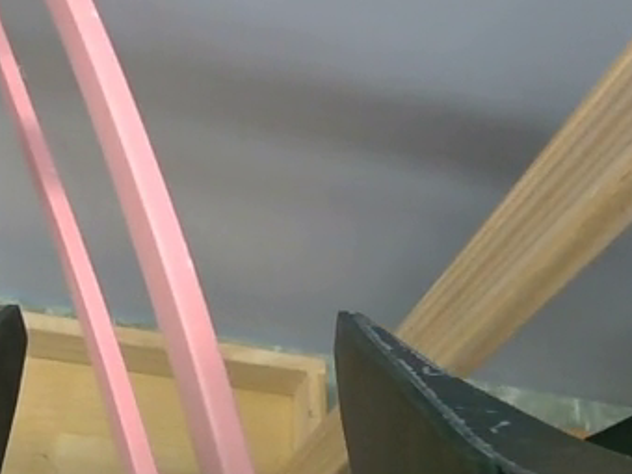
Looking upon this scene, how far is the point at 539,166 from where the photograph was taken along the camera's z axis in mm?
310

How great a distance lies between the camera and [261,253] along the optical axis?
60.3 centimetres

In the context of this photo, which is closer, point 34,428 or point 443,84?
point 443,84

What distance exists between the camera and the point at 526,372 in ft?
2.433

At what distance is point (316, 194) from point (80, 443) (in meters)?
0.276

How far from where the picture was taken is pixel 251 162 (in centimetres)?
52.6

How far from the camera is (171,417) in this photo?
61.0 centimetres

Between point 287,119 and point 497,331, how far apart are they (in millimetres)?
225

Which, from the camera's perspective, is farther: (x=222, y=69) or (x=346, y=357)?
(x=222, y=69)

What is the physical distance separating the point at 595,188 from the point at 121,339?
0.424 meters

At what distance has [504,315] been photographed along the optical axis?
324 millimetres

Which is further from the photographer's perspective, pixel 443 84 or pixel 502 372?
pixel 502 372

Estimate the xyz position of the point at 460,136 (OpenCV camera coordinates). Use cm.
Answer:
(9.6, -6.8, 51.2)

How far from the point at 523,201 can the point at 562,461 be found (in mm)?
248

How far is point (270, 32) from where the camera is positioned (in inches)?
17.48

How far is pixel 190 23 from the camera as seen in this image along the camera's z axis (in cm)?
43.6

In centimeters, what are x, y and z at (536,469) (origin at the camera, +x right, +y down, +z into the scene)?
(2.2, 2.3, 7.7)
